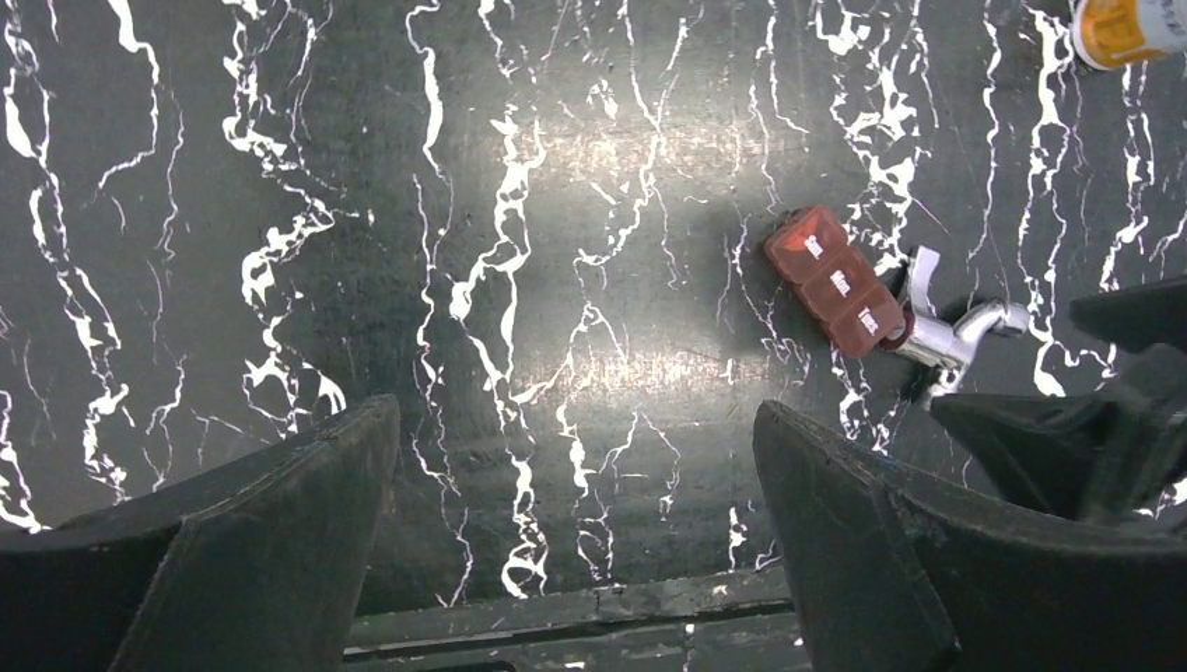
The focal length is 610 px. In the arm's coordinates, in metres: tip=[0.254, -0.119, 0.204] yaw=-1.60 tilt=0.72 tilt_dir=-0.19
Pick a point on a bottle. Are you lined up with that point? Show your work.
Bottle: at (1127, 31)
Where the gripper would land if lowered straight down: (530, 316)
Error right in the picture ≈ 0.317 m
Error up in the picture ≈ 0.151 m
Picture right, in the arm's axes = (cos(yaw), sin(yaw)) = (cos(-1.60), sin(-1.60)) = (-0.029, -1.000)
Picture up, in the arm's axes = (-sin(yaw), cos(yaw)) = (1.000, -0.029)
Move = error right × picture right + error up × picture up = 0.317 × (-0.029, -1.000) + 0.151 × (1.000, -0.029) = (0.142, -0.321) m
New position = tip + move = (0.254, -0.119) + (0.142, -0.321) = (0.396, -0.440) m
Length of the move = √(0.142² + (-0.321)²) = 0.351 m
Lined up (within 0.02 m)? 0.351 ≥ 0.02, so no
